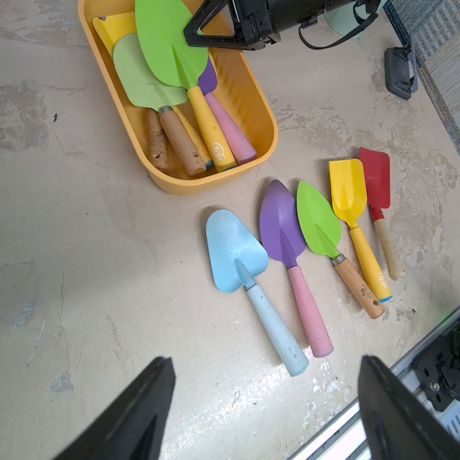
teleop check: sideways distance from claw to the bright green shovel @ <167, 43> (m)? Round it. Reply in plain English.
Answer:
About 0.11 metres left, I think.
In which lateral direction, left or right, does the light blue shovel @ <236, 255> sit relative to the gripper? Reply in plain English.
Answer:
Should be left.
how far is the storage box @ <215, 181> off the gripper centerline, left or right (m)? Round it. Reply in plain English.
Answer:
About 0.06 metres left, I think.
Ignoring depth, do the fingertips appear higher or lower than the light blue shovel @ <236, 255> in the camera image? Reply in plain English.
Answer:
In the camera image, the fingertips appear lower than the light blue shovel @ <236, 255>.
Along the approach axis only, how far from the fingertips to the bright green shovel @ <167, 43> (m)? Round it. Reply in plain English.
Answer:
Estimated 0.28 metres.
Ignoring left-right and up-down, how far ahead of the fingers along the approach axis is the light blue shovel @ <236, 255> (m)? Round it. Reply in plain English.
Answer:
Roughly 0.20 metres ahead of the tips.
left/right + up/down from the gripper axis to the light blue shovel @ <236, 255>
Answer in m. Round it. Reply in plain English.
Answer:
Move 0.04 metres left and 0.08 metres down.
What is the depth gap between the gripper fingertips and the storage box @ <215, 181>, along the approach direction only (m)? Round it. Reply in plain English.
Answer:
Looks like 0.21 metres.
